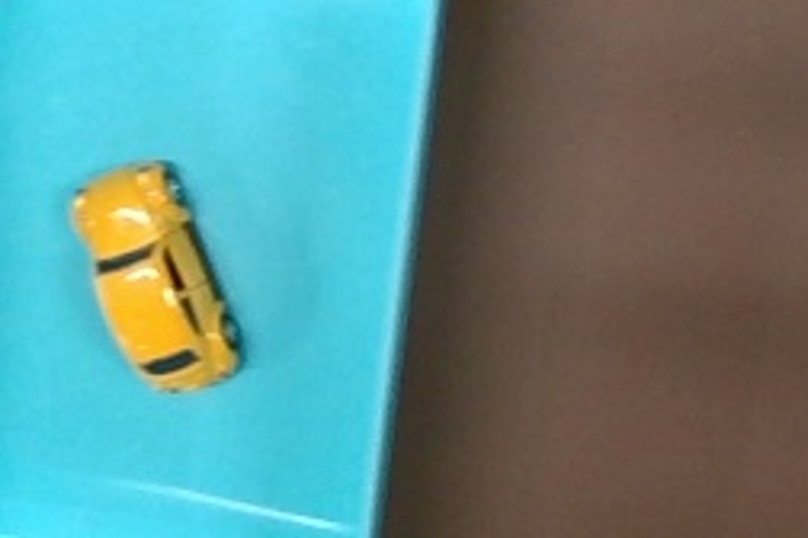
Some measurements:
[request] Suppose the robot wants the yellow beetle car dead centre in its view. Should it rotate the camera left or right?
[reply] left
[request] Is the left half of the image free of the yellow beetle car?
[reply] no
